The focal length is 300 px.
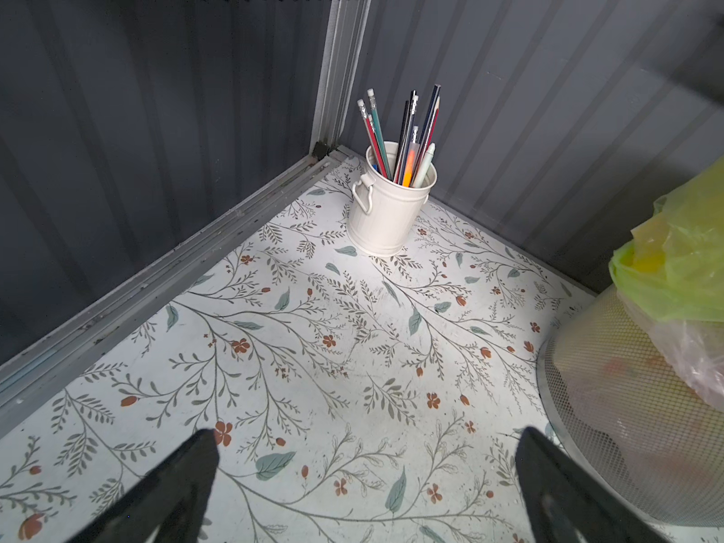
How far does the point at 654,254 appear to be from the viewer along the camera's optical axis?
0.245m

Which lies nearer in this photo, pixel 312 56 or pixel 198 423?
pixel 198 423

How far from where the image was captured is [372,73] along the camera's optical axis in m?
0.526

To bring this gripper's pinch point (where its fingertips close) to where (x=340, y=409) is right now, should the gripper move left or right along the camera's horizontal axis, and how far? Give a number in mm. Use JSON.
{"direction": "left", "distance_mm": 22}

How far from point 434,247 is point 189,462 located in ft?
1.450

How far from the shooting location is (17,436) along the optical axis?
224 millimetres

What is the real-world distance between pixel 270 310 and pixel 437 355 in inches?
7.89

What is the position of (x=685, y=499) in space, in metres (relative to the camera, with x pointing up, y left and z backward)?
(-0.185, -0.280, -0.259)

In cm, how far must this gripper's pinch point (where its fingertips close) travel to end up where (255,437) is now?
20.9

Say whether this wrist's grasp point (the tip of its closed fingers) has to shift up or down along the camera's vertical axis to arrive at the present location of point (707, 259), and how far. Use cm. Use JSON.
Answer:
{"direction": "up", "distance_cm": 5.7}

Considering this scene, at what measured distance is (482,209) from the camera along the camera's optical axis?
0.577 meters

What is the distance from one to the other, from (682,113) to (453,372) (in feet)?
1.407

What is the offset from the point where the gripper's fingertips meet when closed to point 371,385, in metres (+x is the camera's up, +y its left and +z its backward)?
(-0.062, -0.009, -0.225)

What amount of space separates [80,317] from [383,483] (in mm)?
318

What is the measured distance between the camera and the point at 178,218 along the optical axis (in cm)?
38.5

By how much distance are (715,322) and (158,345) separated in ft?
1.428

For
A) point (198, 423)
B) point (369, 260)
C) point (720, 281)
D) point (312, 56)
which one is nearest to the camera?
point (720, 281)

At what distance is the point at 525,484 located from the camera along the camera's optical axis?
0.089 m

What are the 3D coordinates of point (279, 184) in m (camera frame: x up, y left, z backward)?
(0.137, 0.138, -0.514)

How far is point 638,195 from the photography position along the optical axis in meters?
0.454

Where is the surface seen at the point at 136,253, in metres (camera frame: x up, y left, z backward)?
(0.019, 0.260, -0.354)

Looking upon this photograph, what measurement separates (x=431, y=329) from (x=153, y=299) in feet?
1.027

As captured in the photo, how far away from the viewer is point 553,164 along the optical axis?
1.578ft

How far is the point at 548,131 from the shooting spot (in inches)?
18.12

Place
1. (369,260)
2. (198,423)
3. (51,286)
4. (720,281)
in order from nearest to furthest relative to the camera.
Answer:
(720,281) < (198,423) < (51,286) < (369,260)

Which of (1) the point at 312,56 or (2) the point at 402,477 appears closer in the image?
(2) the point at 402,477

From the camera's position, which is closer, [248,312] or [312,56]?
[248,312]
